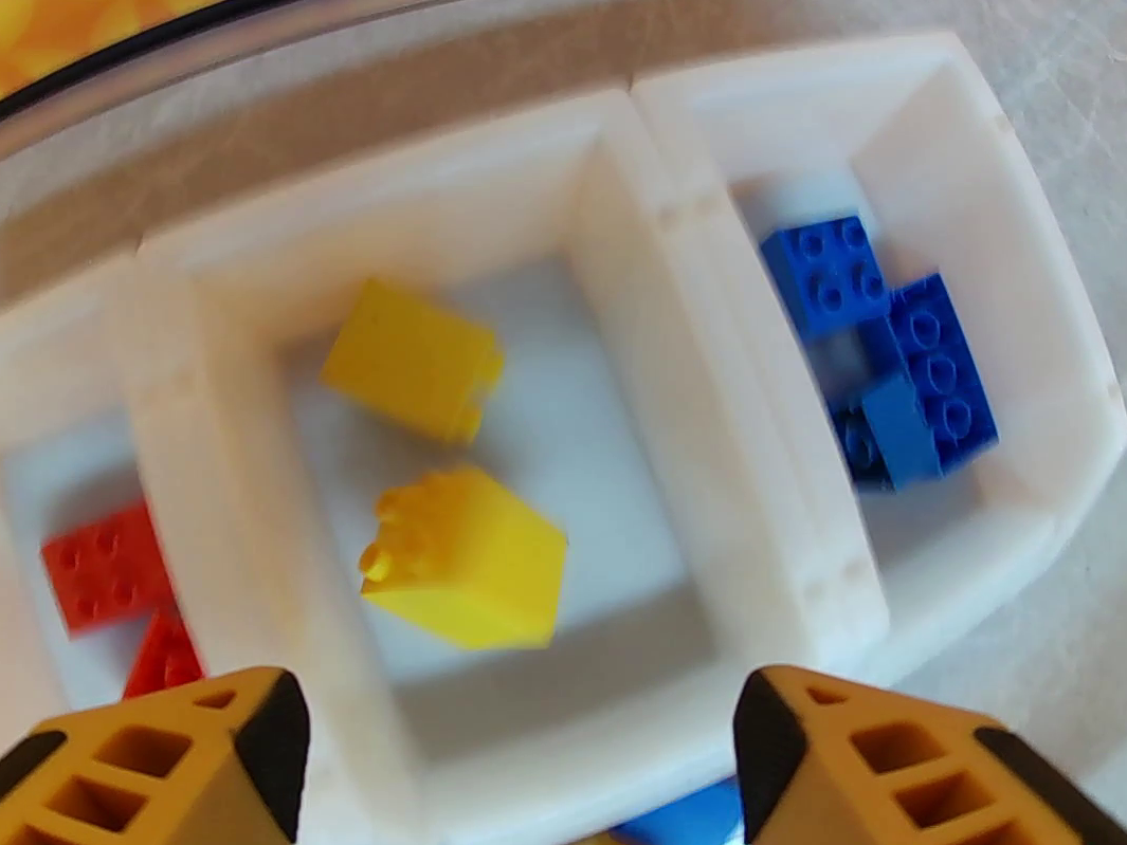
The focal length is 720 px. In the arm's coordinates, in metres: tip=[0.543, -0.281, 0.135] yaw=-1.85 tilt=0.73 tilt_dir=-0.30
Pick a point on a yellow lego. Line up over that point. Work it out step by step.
Yellow lego: at (461, 559)
Where the gripper would land: (462, 612)
Gap right in the picture ≈ 0.001 m
Gap up in the picture ≈ 0.013 m
Picture right, in the arm's axes = (cos(yaw), sin(yaw)) = (cos(-1.85), sin(-1.85)) = (-0.276, -0.961)
Picture up, in the arm's axes = (-sin(yaw), cos(yaw)) = (0.961, -0.276)
Move = gap right × picture right + gap up × picture up = 0.001 × (-0.276, -0.961) + 0.013 × (0.961, -0.276) = (0.012, -0.005) m
New position = tip + move = (0.543, -0.281) + (0.012, -0.005) = (0.555, -0.286) m
Distance to move = √(0.012² + (-0.005)²) = 0.013 m
Lined up before moving (within 0.02 m)? 0.013 < 0.02, so yes
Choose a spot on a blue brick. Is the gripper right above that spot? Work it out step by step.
Blue brick: at (824, 270)
Where the gripper would land: (462, 612)
Gap right in the picture ≈ 0.105 m
Gap up in the picture ≈ 0.088 m
Picture right, in the arm's axes = (cos(yaw), sin(yaw)) = (cos(-1.85), sin(-1.85)) = (-0.276, -0.961)
Picture up, in the arm's axes = (-sin(yaw), cos(yaw)) = (0.961, -0.276)
Move = gap right × picture right + gap up × picture up = 0.105 × (-0.276, -0.961) + 0.088 × (0.961, -0.276) = (0.056, -0.125) m
New position = tip + move = (0.543, -0.281) + (0.056, -0.125) = (0.599, -0.406) m
Distance to move = √(0.056² + (-0.125)²) = 0.137 m
Lined up (within 0.02 m)? 0.137 ≥ 0.02, so no
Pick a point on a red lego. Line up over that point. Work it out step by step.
Red lego: at (105, 571)
Where the gripper would land: (462, 612)
Gap right in the picture ≈ -0.110 m
Gap up in the picture ≈ 0.001 m
Picture right, in the arm's axes = (cos(yaw), sin(yaw)) = (cos(-1.85), sin(-1.85)) = (-0.276, -0.961)
Picture up, in the arm's axes = (-sin(yaw), cos(yaw)) = (0.961, -0.276)
Move = gap right × picture right + gap up × picture up = -0.110 × (-0.276, -0.961) + 0.001 × (0.961, -0.276) = (0.031, 0.105) m
New position = tip + move = (0.543, -0.281) + (0.031, 0.105) = (0.574, -0.176) m
Distance to move = √(0.031² + 0.105²) = 0.109 m
Lined up before moving (within 0.02 m)? 0.109 ≥ 0.02, so no
